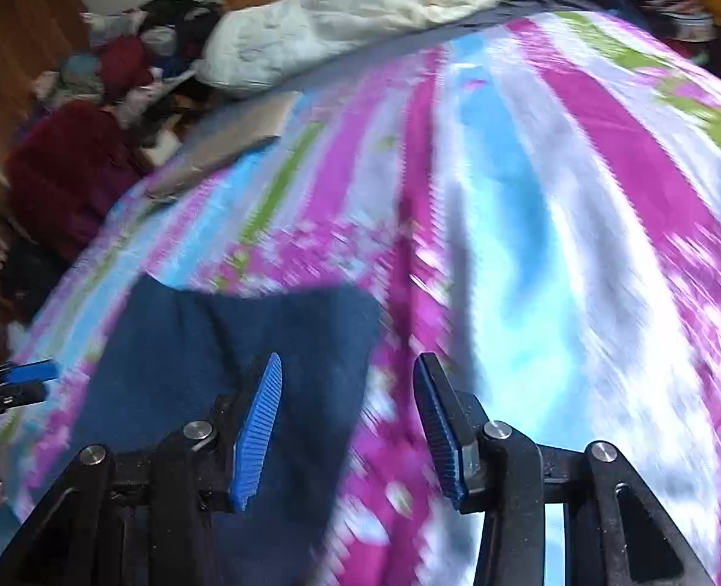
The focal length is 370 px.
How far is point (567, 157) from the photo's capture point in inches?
9.78

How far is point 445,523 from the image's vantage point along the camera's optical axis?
131mm

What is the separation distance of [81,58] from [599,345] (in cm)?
189.6

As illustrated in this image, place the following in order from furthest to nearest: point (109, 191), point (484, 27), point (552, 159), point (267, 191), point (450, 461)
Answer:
point (109, 191)
point (484, 27)
point (267, 191)
point (552, 159)
point (450, 461)

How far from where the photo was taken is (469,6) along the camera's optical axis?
734 mm

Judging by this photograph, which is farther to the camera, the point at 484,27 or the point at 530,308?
the point at 484,27

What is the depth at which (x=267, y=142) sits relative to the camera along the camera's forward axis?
2.005 ft

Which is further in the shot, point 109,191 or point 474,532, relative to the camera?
point 109,191

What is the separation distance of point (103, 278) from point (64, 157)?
0.841 m

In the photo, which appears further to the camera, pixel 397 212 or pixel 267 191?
pixel 267 191

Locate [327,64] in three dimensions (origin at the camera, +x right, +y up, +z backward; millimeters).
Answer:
(-94, 679, -946)

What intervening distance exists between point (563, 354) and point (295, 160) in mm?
452

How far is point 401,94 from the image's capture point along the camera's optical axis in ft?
1.683

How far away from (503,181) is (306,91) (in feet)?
2.345

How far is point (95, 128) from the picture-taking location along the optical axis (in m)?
1.066

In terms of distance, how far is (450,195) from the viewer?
0.937 feet

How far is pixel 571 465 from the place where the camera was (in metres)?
0.069

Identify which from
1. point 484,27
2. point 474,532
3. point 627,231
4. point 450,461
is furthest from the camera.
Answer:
point 484,27

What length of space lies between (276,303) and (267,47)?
1136 mm

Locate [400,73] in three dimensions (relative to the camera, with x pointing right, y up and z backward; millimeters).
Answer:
(79, 405, -598)

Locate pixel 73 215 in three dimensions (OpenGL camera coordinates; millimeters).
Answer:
(-1034, 257, -1015)

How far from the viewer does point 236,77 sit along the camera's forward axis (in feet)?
3.623

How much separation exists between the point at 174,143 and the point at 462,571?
163.4 cm
